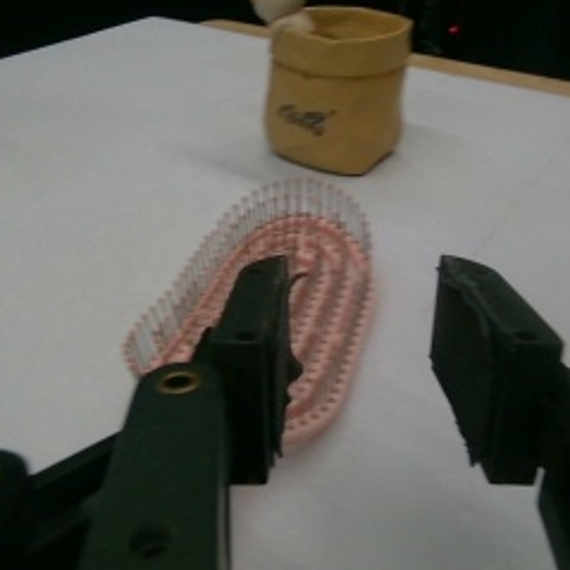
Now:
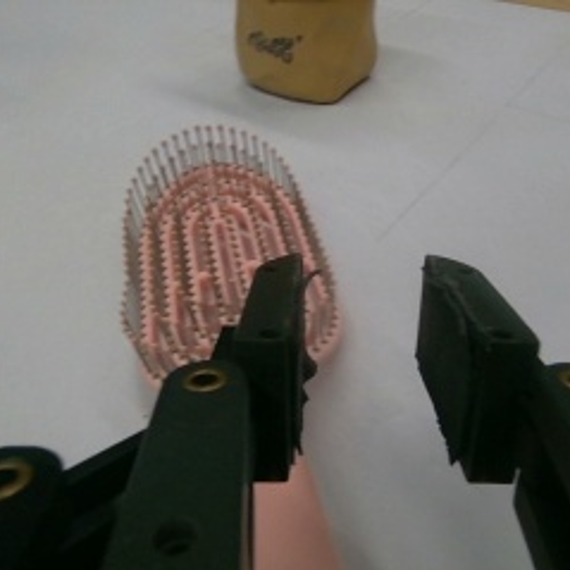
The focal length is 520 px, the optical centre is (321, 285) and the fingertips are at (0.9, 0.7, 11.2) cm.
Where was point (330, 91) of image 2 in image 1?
[359, 164]
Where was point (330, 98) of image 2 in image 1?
[358, 171]
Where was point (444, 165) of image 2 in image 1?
[478, 242]
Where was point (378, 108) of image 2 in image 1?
[405, 182]
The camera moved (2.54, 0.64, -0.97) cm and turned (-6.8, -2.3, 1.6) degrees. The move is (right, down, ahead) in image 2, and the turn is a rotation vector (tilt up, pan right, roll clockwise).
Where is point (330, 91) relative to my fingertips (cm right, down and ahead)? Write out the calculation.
Match in image 1: (359, 164)
Lens distortion: small
Corrected for the turn = (359, 164) rotated by (6.8, 2.3, -1.6) degrees = (377, 95)
Disparity in x = 377 - 330 = 47 px
Pixels from centre = 377 - 321 = 56 px
Depth = (focal length × move right - pixels from centre × move ahead) / disparity = (520 × 2.54 - 56 × (-0.97)) / 47 = (1320.8 - (-54.32)) / 47 = 1375.12 / 47 = 29.3 cm
Right of the camera = (x - centre x) × depth / focal length = (330 - 321) × 29.3 / 520 = 0.5 cm
Down from the camera = (y - centre y) × depth / focal length = (91 - 285) × 29.3 / 520 = -10.9 cm
From the fingertips = (right, down, depth) - fingertips = (0.5, -10.9, 29.3) - (0.9, 0.7, 11.2) = (-0.4, -11.6, 18.1) cm
Is that point where the fingertips would close? no
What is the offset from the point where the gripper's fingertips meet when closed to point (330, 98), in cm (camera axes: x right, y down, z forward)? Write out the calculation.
Match in image 1: (358, 171)
Lens distortion: small
Corrected for the turn = (358, 171) rotated by (6.8, 2.3, -1.6) degrees = (376, 102)
Disparity in x = 376 - 330 = 46 px
Pixels from centre = 376 - 321 = 55 px
Depth = (focal length × move right - pixels from centre × move ahead) / disparity = (520 × 2.54 - 55 × (-0.97)) / 46 = (1320.8 - (-53.35)) / 46 = 1374.15 / 46 = 29.9 cm
Right of the camera = (x - centre x) × depth / focal length = (330 - 321) × 29.9 / 520 = 0.5 cm
Down from the camera = (y - centre y) × depth / focal length = (98 - 285) × 29.9 / 520 = -10.8 cm
From the fingertips = (right, down, depth) - fingertips = (0.5, -10.8, 29.9) - (0.9, 0.7, 11.2) = (-0.4, -11.5, 18.7) cm
Is that point where the fingertips would close? no
